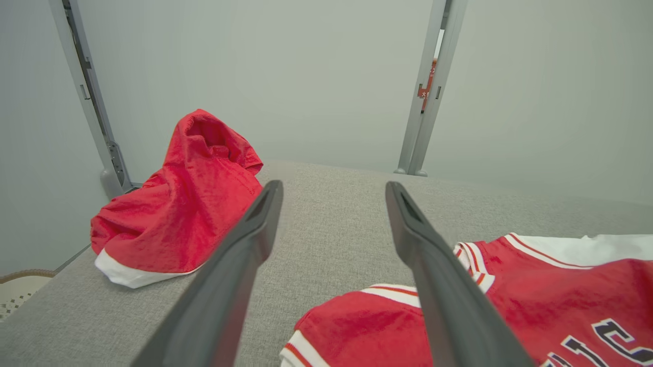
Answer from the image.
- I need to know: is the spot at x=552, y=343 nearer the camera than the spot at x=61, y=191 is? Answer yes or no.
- Yes
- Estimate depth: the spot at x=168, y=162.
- Roughly 26.1 centimeters.
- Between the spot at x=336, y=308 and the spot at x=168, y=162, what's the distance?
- My estimate is 22.2 centimeters.
